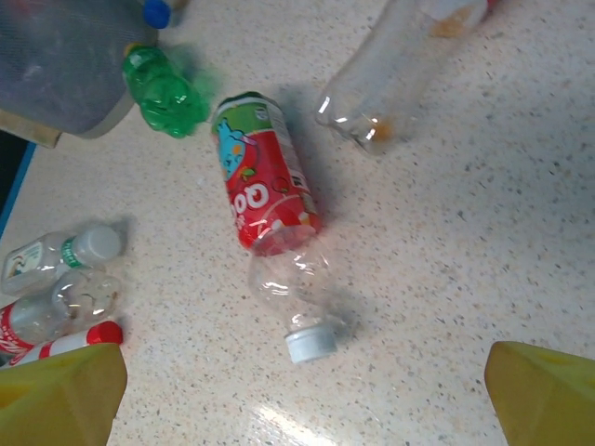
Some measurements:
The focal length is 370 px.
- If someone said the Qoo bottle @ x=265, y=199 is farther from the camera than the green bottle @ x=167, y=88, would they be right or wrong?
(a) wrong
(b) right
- a
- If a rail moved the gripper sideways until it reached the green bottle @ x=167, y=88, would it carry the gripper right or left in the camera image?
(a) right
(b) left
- b
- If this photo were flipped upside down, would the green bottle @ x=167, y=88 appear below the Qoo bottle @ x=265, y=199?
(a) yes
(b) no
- a
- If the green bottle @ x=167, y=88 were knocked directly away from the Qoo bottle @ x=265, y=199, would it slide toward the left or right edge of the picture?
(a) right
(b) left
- b
